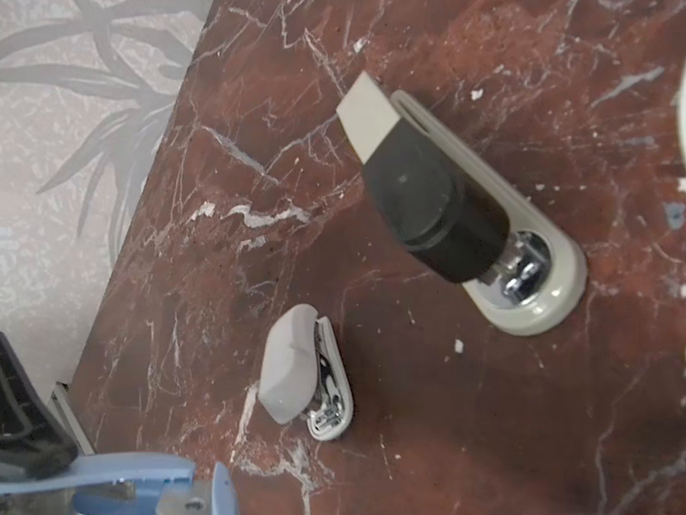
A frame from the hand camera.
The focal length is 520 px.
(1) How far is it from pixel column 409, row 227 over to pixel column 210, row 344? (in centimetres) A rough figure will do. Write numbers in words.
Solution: Twenty-three centimetres.
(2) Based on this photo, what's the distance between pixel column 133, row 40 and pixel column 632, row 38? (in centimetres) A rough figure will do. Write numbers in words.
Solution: Sixty-three centimetres.
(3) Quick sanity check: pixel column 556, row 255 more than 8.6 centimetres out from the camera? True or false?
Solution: True.
